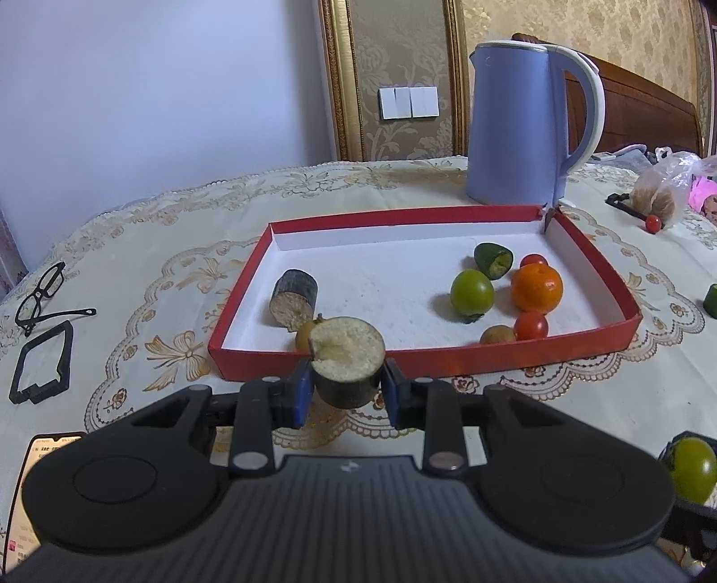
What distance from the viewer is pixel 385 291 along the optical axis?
287mm

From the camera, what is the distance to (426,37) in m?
0.73

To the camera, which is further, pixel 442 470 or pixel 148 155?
pixel 148 155

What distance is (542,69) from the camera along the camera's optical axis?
0.974 ft

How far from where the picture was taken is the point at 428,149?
91.1 centimetres

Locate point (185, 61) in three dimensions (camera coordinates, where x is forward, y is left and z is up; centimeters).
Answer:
(69.5, 45.3, 61.8)

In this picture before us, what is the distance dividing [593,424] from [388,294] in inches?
7.63

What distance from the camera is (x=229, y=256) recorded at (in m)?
0.37

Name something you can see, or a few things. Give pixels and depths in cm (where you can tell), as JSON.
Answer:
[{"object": "table", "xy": [179, 215], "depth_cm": 51.1}, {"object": "tray", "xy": [601, 269], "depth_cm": 23.8}, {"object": "cut chunk", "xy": [294, 298], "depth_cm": 24.6}, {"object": "bag", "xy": [668, 189]}, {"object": "kettle", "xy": [516, 126], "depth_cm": 34.7}, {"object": "cut wedge", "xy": [493, 259], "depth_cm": 27.0}]

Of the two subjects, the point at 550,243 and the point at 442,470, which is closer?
the point at 442,470

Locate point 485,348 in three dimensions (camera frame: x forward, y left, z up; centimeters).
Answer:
(18.5, -8.2, -3.8)

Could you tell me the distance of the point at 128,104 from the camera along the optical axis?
0.70m

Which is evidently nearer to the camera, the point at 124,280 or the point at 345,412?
the point at 345,412

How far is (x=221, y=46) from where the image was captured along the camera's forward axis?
0.70m

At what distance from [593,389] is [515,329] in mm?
75

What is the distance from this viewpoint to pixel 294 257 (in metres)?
0.35

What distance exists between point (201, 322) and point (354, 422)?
0.17 m

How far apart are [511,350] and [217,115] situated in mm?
935
